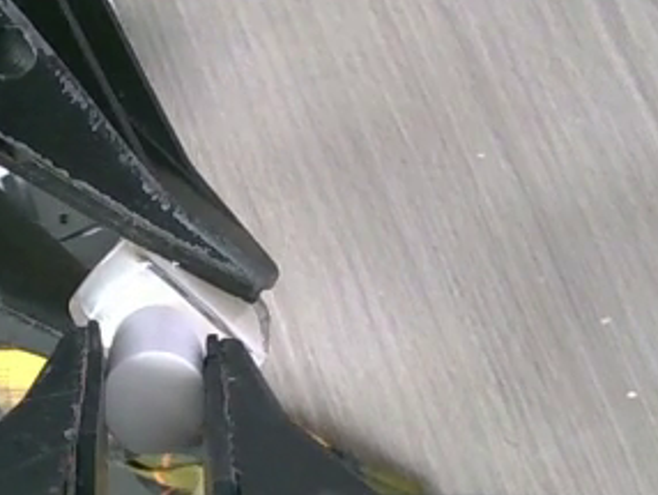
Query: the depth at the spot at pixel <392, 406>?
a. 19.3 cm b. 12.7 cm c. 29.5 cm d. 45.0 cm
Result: d
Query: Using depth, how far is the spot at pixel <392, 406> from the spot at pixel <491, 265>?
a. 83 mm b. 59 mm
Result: a
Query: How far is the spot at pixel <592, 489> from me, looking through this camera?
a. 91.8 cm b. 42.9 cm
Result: b
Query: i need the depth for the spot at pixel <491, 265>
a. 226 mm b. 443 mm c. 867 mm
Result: b
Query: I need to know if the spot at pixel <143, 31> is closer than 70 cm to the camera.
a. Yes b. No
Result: a
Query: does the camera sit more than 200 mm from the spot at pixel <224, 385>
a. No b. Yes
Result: a
